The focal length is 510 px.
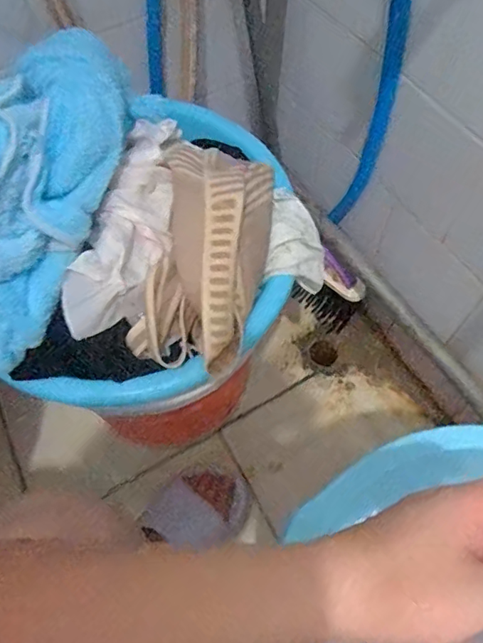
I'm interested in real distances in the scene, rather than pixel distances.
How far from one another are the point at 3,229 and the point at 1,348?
95 millimetres

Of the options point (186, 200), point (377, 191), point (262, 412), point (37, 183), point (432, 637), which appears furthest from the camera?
point (262, 412)

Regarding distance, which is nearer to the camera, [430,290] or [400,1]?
[400,1]

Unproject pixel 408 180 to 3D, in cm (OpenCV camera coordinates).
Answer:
(19.7, -16.8, 60.6)

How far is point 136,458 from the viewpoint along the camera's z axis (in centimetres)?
80.8

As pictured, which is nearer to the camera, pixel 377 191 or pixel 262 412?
pixel 377 191

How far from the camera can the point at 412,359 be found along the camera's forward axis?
83.6cm

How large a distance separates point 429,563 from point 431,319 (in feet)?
1.568

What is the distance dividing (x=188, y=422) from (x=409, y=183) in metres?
0.477

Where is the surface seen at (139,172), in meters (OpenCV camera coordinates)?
(-0.085, -0.124, 0.410)

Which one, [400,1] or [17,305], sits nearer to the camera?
[17,305]

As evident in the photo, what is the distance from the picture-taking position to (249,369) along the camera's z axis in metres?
0.841

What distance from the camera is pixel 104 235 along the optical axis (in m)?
0.389

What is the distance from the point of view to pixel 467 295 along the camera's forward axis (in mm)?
613

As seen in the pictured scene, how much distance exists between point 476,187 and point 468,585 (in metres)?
0.413

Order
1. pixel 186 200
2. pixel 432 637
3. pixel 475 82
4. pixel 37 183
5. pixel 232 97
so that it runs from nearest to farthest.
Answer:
pixel 432 637 < pixel 37 183 < pixel 186 200 < pixel 475 82 < pixel 232 97

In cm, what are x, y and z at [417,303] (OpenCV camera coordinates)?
(22.6, -2.5, 68.4)

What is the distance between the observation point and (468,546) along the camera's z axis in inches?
9.60

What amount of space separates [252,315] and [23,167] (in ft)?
0.728

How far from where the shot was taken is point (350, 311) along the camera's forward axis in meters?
0.872

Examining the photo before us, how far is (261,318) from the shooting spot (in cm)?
45.5

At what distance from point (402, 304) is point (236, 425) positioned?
1.038 ft

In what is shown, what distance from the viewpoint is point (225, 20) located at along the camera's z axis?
0.626 m
